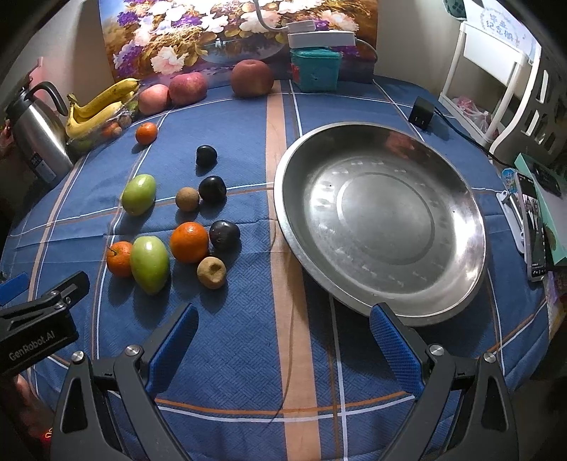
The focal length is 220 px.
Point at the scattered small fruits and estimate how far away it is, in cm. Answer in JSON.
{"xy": [188, 241], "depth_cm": 16.6}
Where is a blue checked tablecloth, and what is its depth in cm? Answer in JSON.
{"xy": [248, 337], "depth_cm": 15.8}
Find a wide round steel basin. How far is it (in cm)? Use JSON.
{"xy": [379, 220], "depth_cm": 20.3}
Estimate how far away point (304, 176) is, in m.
0.215
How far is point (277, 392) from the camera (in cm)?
13.7
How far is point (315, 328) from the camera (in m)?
0.159
